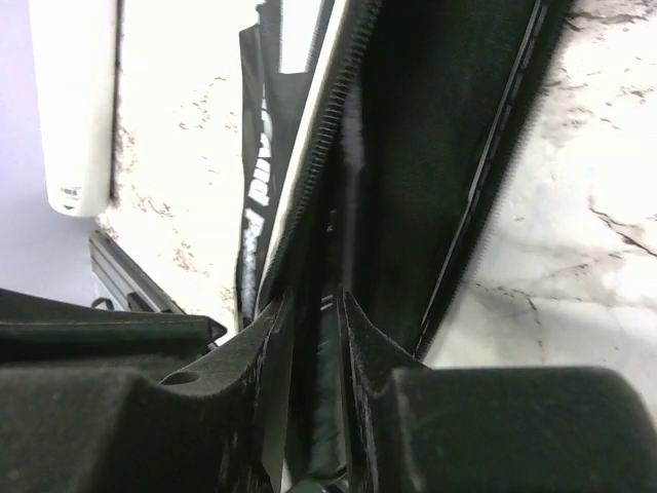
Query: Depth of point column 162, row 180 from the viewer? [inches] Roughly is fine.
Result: 15 inches
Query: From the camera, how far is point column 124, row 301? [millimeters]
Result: 564 millimeters
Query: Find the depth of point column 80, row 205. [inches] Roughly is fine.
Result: 19 inches
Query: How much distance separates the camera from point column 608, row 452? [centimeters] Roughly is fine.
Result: 3 centimeters
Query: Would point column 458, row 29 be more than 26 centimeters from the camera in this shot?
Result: Nope
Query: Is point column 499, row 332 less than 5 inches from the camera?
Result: Nope
